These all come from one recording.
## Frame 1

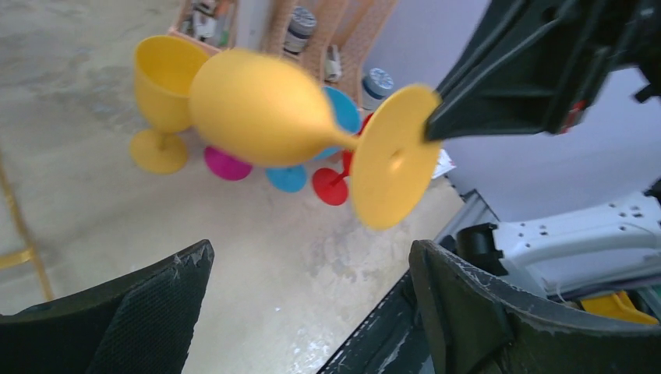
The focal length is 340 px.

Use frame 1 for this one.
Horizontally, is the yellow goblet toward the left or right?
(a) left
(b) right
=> (a) left
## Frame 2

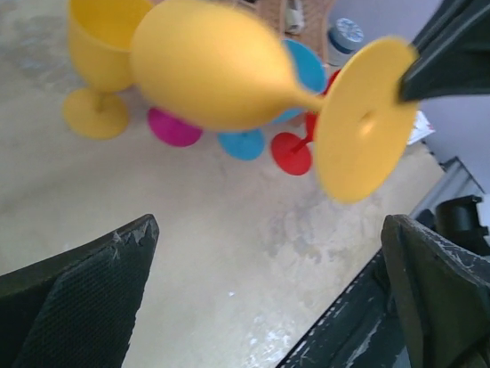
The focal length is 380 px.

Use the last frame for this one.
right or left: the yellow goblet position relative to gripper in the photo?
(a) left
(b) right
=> (a) left
